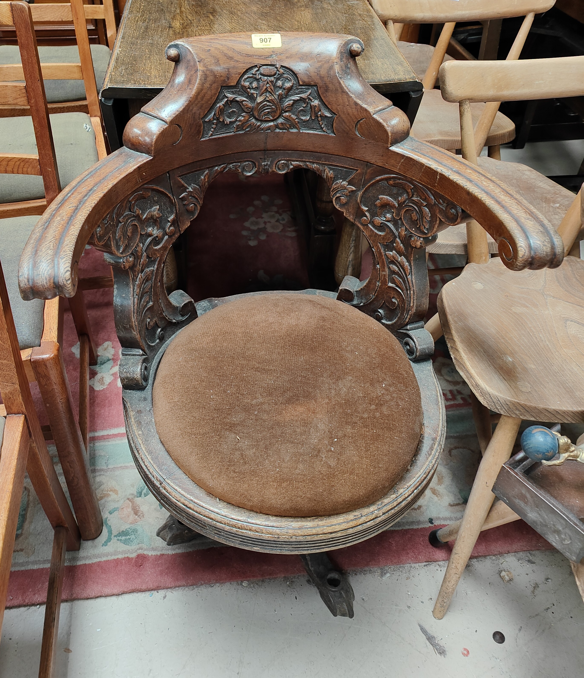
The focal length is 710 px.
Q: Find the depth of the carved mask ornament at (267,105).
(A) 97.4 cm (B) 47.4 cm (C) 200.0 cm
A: (A)
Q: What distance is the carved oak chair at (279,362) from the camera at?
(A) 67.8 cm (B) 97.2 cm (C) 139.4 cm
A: (B)
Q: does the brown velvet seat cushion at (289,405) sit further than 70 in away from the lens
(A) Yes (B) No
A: (B)
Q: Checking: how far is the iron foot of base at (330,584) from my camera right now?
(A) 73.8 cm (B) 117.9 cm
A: (B)
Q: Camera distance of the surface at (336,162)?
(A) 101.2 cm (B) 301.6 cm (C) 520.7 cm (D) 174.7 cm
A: (A)
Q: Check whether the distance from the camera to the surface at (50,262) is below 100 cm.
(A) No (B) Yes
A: (B)
